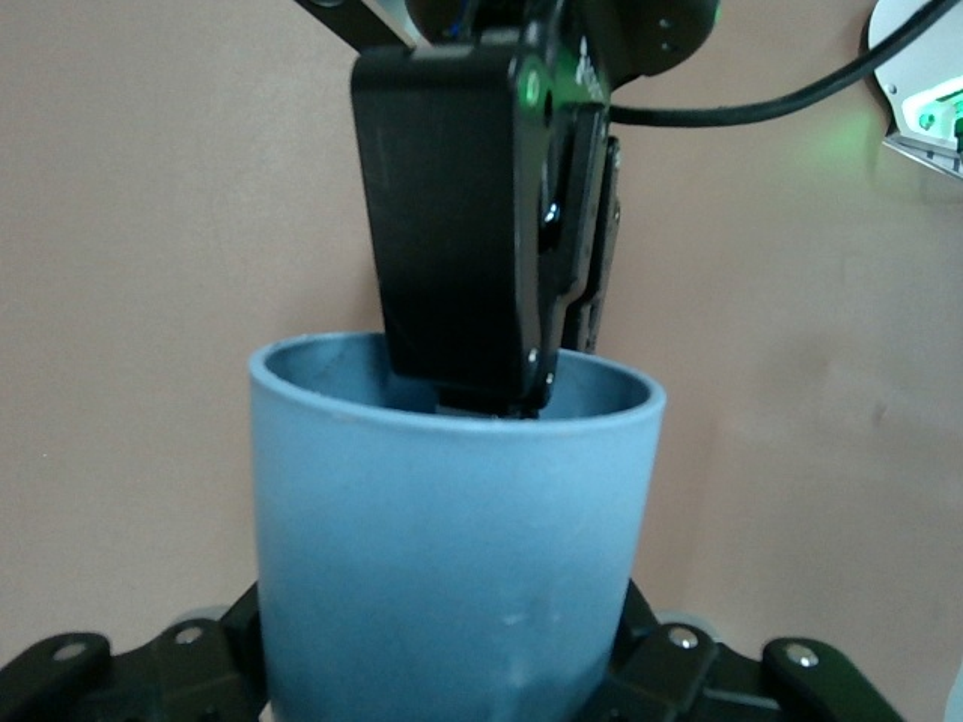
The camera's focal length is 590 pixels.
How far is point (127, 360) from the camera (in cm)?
37.7
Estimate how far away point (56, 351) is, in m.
0.365
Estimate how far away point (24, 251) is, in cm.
36.2
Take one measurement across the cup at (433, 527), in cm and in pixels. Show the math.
Physical size ≈ 6.6 cm
Opposite edges: (256, 527), (640, 527)
Size in pixels = 640 − 256 = 384 px
